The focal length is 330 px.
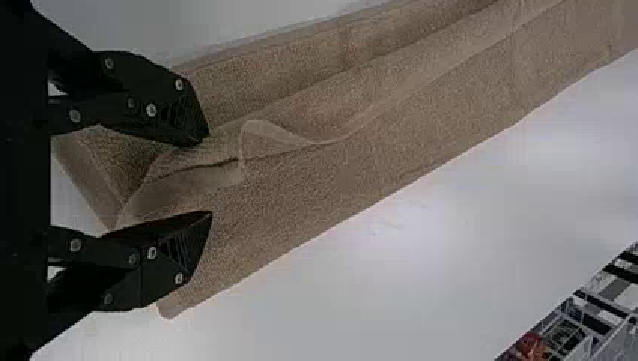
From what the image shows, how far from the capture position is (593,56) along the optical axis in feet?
1.337

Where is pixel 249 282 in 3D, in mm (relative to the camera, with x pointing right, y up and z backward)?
(-62, -85, -269)

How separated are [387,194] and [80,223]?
9.19 inches

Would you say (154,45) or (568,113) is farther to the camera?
(568,113)

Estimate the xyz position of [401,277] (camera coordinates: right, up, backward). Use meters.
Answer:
(0.085, -0.109, -0.361)

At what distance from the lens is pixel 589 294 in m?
1.681

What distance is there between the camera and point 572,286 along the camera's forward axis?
0.611 meters

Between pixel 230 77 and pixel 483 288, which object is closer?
pixel 230 77

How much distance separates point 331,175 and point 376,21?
5.04 inches

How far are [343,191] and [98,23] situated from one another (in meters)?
0.198

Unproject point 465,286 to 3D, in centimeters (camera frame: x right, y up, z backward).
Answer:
(18.8, -14.3, -43.1)

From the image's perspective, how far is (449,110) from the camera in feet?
1.049

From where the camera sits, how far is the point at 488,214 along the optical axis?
411 mm

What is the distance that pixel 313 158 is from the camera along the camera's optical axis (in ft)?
0.860

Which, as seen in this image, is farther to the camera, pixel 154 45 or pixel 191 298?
pixel 191 298

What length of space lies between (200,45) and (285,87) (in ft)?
0.205

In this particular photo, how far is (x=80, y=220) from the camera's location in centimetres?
20.1

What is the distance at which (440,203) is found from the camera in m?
0.360

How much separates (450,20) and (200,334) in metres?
0.347

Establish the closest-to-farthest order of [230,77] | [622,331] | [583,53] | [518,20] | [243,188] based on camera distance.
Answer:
[230,77] < [243,188] < [518,20] < [583,53] < [622,331]

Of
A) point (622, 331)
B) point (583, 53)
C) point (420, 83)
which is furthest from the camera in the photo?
point (622, 331)

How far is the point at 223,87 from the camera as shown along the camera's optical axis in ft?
0.719

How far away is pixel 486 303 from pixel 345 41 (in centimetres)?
42.2
